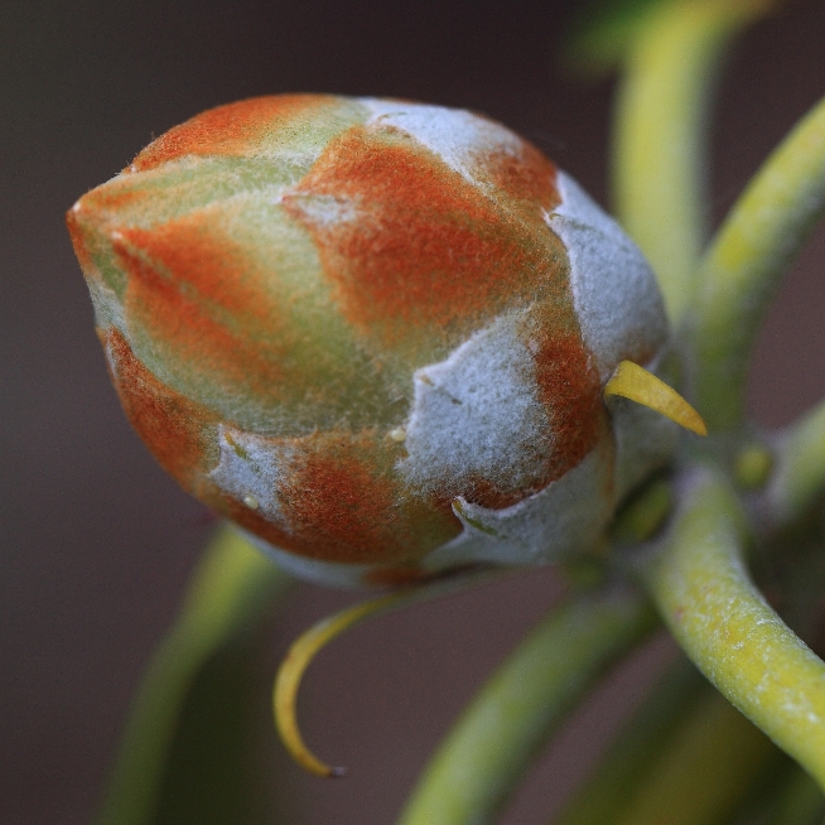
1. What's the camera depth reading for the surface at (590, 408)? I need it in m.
0.081 m.
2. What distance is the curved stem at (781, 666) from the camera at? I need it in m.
0.076 m.
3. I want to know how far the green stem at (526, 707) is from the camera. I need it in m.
0.094 m.
